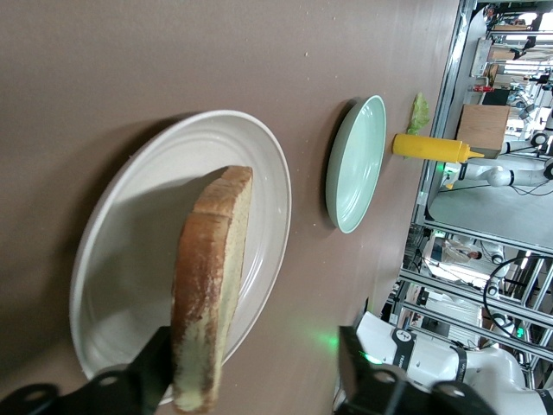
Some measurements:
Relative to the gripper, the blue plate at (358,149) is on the right.
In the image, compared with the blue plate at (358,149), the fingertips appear lower.
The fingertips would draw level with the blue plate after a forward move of 373 mm.
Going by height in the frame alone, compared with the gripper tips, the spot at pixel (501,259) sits higher.
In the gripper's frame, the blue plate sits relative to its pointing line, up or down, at 127 mm up.
